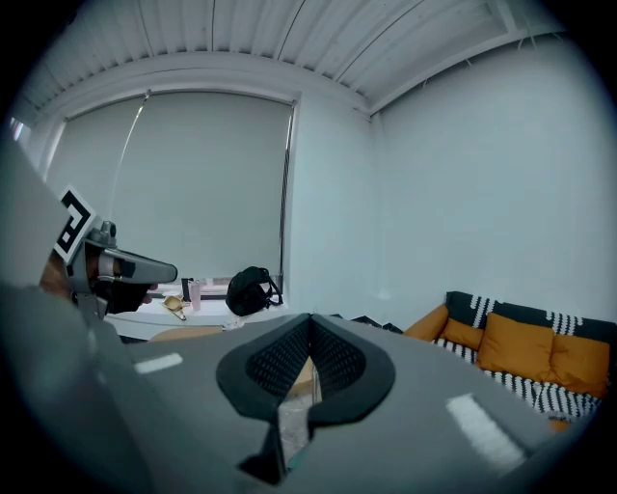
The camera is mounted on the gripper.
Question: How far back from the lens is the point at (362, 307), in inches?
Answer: 62 inches.

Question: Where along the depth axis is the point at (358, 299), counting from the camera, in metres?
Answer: 1.54 metres.

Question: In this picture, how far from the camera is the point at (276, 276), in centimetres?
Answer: 141 centimetres.

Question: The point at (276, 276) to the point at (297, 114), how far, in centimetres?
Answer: 166 centimetres.

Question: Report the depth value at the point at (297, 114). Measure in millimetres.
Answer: 1180 millimetres.

